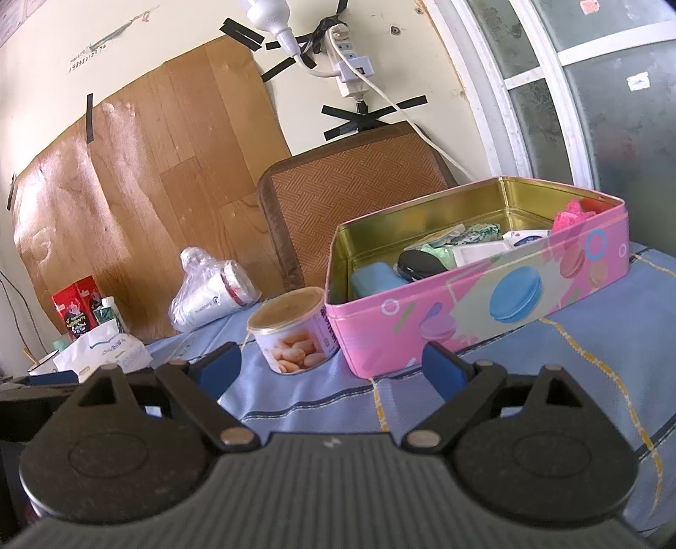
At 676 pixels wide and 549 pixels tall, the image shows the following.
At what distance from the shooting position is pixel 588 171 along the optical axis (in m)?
0.353

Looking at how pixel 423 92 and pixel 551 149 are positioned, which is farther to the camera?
pixel 423 92

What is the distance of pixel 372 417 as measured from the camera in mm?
201

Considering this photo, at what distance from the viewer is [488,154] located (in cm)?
61.4

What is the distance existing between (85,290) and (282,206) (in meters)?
0.462

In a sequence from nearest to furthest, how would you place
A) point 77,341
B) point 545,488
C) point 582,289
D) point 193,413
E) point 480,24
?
point 545,488 < point 193,413 < point 582,289 < point 77,341 < point 480,24

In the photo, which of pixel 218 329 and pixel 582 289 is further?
pixel 218 329

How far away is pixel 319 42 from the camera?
0.500 meters

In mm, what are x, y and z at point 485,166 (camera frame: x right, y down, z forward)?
(355, -239, 630)

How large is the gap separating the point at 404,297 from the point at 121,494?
0.679 ft

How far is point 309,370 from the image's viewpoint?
288mm

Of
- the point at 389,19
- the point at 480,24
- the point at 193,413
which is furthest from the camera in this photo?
the point at 389,19

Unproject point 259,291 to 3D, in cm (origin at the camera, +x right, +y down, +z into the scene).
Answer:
(-13.0, 3.9, 56.6)

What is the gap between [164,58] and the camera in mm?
498

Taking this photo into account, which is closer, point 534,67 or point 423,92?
point 534,67

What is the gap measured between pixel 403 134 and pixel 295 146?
0.216m

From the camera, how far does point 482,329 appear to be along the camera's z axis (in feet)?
0.739

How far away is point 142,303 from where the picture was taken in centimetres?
63.4

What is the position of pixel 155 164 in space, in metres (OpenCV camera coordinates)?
(-0.366, -0.221, 0.557)

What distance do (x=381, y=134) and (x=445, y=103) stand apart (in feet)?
0.601

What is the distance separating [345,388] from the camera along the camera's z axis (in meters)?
0.243

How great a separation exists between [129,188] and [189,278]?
0.258 metres

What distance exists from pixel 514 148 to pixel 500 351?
0.559m
